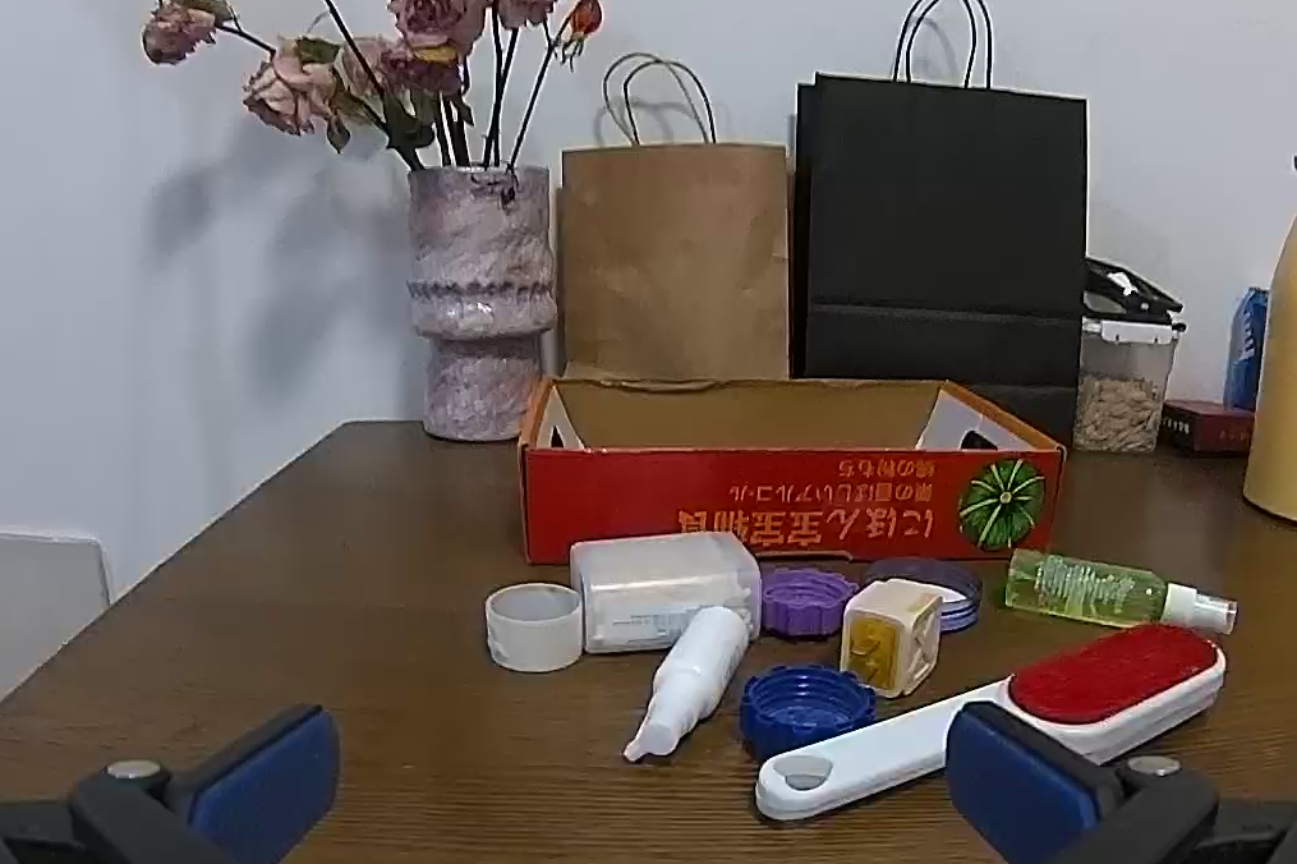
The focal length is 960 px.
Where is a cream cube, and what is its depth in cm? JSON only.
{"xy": [891, 637], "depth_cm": 39.0}
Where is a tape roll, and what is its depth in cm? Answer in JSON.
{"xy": [533, 628], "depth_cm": 41.7}
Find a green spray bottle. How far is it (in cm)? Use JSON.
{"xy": [1112, 586], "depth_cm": 45.2}
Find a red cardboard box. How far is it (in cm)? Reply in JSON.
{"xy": [780, 506], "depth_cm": 54.1}
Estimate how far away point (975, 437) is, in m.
0.67
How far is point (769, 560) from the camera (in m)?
0.55
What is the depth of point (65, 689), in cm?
38.2
